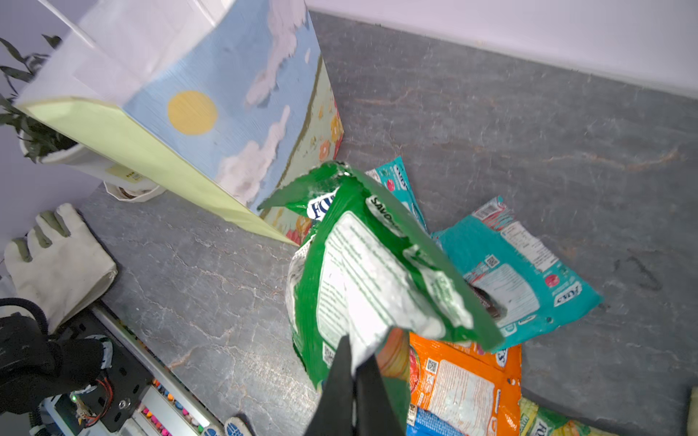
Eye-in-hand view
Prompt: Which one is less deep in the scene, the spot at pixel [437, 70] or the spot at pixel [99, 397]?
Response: Of the spot at pixel [437, 70] and the spot at pixel [99, 397], the lower depth value goes to the spot at pixel [99, 397].

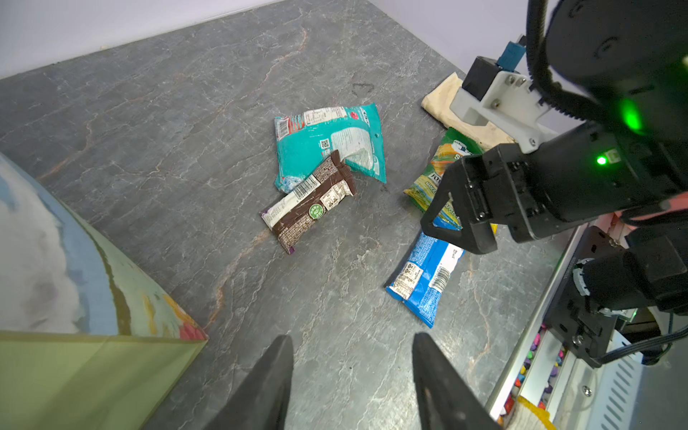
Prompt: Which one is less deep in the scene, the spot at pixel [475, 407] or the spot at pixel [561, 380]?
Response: Of the spot at pixel [475, 407] and the spot at pixel [561, 380], the lower depth value goes to the spot at pixel [475, 407].

